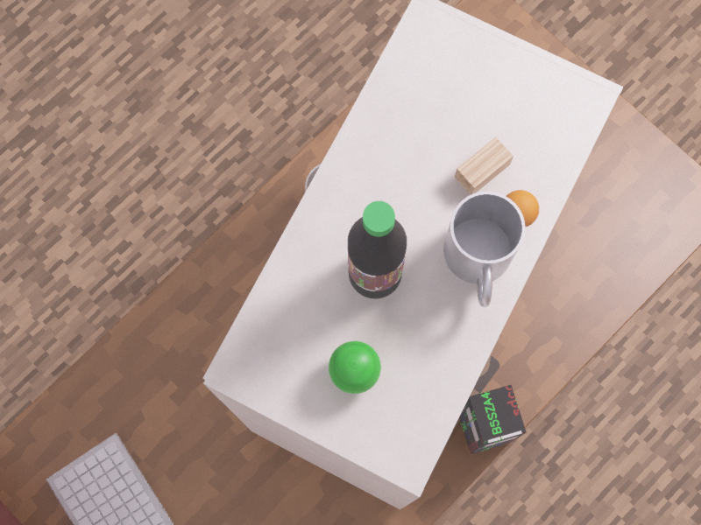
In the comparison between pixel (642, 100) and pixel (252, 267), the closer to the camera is pixel (252, 267).
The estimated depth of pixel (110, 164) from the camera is 2.7 m.
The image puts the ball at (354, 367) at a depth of 1.2 m.
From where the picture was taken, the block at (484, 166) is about 1.3 m away.
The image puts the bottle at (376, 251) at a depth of 1.1 m.
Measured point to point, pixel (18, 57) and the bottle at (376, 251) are 1.9 m apart.
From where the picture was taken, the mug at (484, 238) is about 1.3 m away.
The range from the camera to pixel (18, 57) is 2.8 m.
